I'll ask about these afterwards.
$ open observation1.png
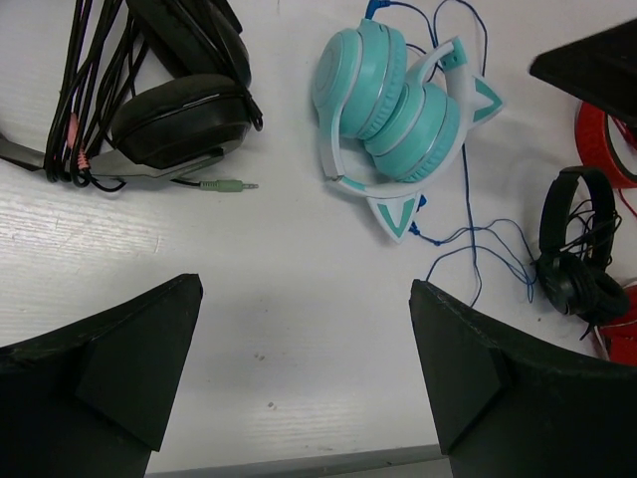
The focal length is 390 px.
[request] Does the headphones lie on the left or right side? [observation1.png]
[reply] right
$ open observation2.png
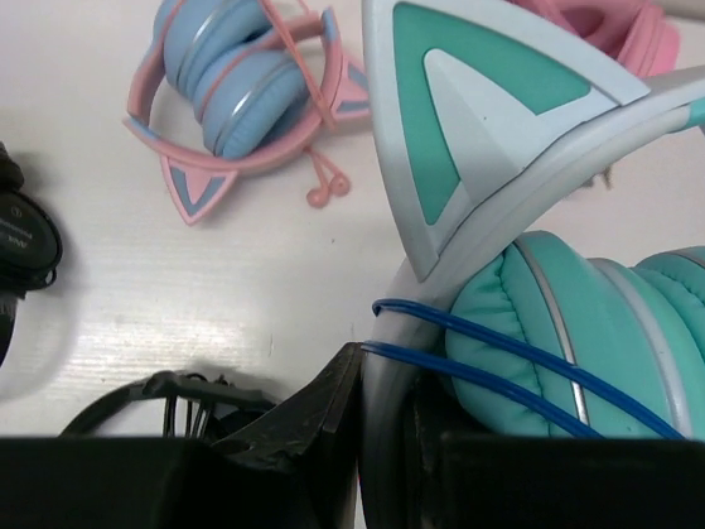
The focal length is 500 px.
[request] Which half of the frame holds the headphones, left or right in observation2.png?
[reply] right
